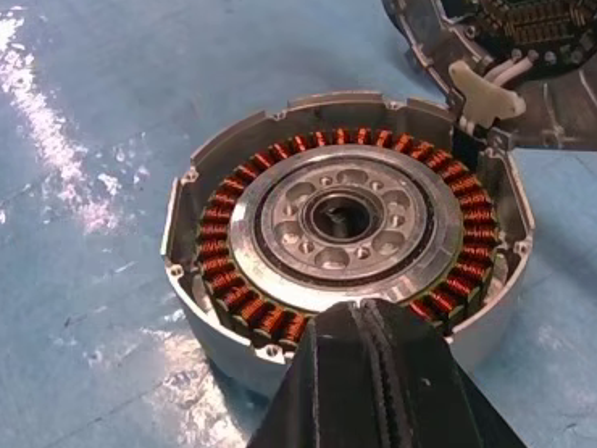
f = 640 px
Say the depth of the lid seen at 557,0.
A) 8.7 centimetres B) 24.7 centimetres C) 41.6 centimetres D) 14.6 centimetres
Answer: D
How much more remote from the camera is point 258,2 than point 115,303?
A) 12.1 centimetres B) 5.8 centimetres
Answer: A
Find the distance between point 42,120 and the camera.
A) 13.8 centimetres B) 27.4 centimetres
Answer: B
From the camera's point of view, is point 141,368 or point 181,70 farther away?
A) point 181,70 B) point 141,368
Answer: A
